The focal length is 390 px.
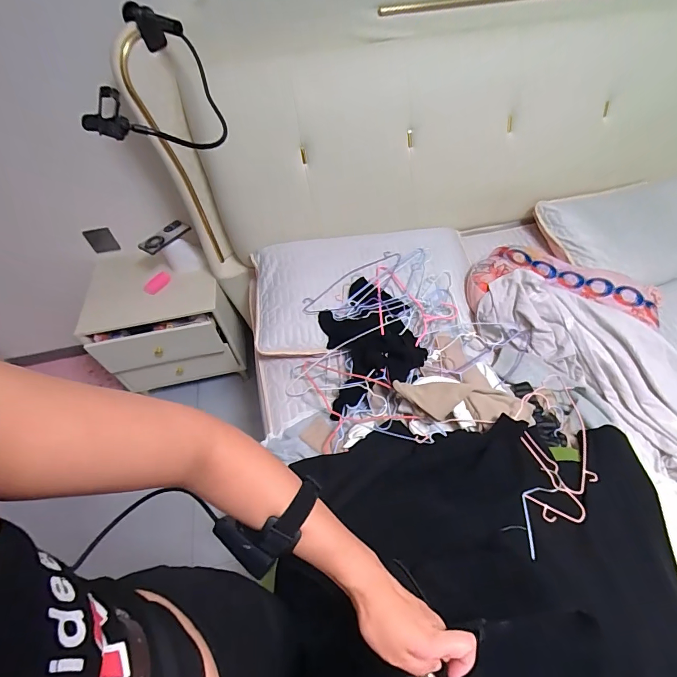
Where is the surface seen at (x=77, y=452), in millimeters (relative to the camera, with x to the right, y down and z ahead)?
(-153, 68, 239)

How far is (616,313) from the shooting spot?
100.1 centimetres

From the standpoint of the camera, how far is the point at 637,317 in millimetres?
990

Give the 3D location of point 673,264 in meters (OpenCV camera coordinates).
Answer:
(1.063, -0.233, 1.167)

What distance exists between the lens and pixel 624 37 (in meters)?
1.229

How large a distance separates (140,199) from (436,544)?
128.7 cm

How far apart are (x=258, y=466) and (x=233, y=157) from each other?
0.933 metres

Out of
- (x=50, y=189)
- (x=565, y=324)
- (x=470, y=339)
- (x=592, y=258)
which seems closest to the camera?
(x=565, y=324)

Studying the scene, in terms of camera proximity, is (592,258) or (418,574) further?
(592,258)

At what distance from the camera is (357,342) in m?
1.066

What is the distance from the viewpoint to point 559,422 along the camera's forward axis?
884 mm

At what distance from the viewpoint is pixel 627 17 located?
1186 millimetres

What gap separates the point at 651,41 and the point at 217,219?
4.946 ft

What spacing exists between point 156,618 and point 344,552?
0.578 ft

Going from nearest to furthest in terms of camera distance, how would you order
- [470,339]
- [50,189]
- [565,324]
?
[565,324]
[470,339]
[50,189]

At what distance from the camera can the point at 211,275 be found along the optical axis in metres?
1.393

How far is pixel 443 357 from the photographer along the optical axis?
1.044 meters

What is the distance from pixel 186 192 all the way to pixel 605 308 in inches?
48.72

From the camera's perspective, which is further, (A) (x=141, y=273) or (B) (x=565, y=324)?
(A) (x=141, y=273)

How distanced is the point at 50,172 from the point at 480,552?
5.172ft

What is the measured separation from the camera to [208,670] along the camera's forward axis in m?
0.325

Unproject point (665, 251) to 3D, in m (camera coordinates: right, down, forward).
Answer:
(1.029, -0.270, 1.159)

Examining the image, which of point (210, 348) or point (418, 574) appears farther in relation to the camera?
point (210, 348)
